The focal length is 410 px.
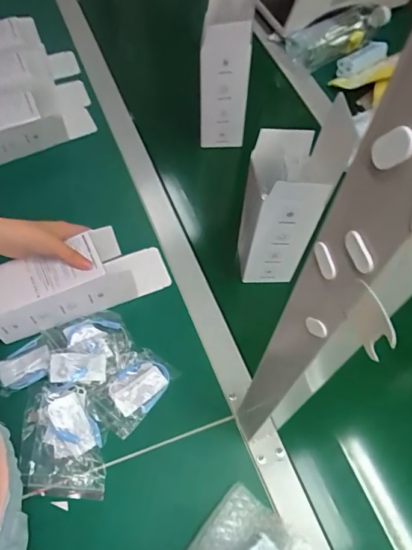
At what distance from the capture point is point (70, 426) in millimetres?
464

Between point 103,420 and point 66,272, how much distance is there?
0.635ft

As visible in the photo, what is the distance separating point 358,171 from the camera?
0.16 meters

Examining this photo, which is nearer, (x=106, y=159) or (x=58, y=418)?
(x=58, y=418)

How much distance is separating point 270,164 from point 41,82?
0.47 m

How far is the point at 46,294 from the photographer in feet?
1.66

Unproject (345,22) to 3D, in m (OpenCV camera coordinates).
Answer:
(0.246, -0.438, 0.836)

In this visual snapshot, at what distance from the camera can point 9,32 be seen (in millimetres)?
771

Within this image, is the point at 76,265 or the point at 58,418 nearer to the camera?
the point at 58,418

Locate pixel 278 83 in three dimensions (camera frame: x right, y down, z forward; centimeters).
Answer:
(13.6, -35.8, 87.6)

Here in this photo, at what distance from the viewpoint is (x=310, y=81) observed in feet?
2.79

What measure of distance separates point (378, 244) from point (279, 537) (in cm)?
39.2

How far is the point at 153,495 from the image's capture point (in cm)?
46.3

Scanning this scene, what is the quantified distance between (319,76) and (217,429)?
684 millimetres

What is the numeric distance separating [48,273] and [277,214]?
0.29 meters

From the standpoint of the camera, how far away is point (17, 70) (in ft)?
2.35

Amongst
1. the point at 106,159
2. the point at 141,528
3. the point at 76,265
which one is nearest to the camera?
the point at 141,528

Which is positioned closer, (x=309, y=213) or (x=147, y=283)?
(x=309, y=213)

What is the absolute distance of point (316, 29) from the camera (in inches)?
33.42

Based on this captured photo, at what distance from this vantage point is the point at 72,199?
70.4cm

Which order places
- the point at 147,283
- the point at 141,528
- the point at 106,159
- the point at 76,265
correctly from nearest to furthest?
the point at 141,528 < the point at 76,265 < the point at 147,283 < the point at 106,159

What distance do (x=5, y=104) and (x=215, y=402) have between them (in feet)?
1.81

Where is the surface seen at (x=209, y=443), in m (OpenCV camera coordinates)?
(0.004, 0.215, 0.493)
